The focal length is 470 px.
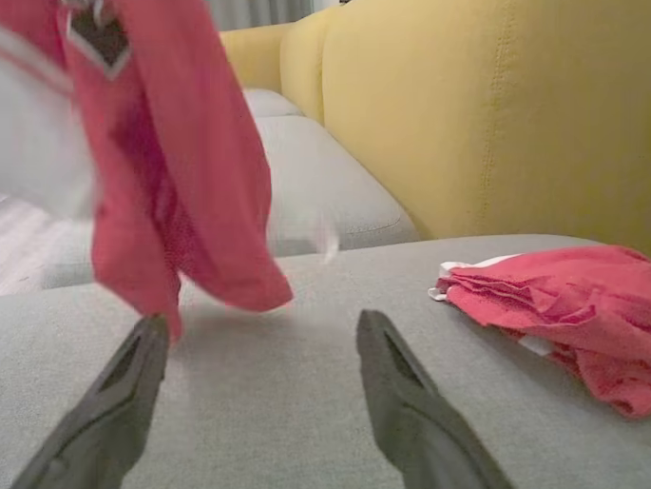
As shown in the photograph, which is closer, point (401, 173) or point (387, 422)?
point (387, 422)

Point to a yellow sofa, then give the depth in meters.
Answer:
(504,81), 0.592 meters

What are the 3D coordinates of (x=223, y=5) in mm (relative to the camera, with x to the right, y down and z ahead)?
(-707, -1648, 3316)

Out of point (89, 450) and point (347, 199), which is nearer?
point (89, 450)

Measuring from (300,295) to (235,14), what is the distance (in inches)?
136.64

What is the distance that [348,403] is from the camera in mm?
260

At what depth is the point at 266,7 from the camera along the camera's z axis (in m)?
3.40

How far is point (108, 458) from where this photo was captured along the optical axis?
69 mm

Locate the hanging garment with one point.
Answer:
[142, 128]

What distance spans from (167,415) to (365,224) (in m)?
0.45

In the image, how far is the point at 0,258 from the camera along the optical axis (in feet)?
4.97

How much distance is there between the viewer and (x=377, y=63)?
3.162ft

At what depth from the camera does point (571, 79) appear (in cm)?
58.2

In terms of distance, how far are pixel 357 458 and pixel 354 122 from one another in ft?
3.37

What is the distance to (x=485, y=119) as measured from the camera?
0.62 meters

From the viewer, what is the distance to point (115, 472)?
0.07 m

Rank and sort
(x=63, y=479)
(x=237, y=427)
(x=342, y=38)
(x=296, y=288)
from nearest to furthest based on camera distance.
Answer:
1. (x=63, y=479)
2. (x=237, y=427)
3. (x=296, y=288)
4. (x=342, y=38)

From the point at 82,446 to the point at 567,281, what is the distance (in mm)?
264

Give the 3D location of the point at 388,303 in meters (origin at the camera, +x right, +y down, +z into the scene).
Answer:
(0.047, 0.045, 0.366)
